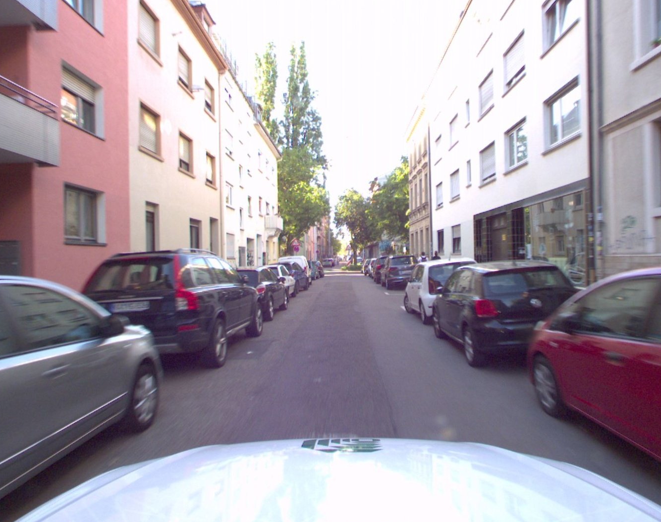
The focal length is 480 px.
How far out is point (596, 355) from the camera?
149 inches

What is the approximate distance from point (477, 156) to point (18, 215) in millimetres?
16647

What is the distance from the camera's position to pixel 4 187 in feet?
31.9

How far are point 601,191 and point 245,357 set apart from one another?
8282 millimetres

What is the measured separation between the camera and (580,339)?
401 cm

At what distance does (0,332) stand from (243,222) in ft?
90.0

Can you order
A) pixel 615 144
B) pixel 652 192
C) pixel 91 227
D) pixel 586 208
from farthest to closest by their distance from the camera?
pixel 91 227, pixel 586 208, pixel 615 144, pixel 652 192

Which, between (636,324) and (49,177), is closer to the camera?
(636,324)

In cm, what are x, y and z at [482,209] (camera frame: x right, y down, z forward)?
(627, -209, 1968)

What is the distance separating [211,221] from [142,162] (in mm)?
8842

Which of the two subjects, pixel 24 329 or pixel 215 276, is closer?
pixel 24 329

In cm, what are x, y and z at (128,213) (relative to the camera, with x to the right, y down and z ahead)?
(-579, -136, 1388)

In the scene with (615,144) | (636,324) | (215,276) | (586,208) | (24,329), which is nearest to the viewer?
(24,329)

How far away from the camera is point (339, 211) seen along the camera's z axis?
2394 inches

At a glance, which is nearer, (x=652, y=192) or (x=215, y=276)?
(x=215, y=276)

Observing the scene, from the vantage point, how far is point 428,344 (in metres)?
8.34

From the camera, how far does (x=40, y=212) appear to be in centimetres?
992

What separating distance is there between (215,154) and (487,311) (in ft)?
63.8

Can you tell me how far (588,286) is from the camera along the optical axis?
164 inches

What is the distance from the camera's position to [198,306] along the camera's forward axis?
6554mm

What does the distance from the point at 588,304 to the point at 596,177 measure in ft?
26.4

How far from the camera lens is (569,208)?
12111mm

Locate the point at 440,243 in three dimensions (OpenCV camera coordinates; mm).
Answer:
(6735, -1035, 29297)
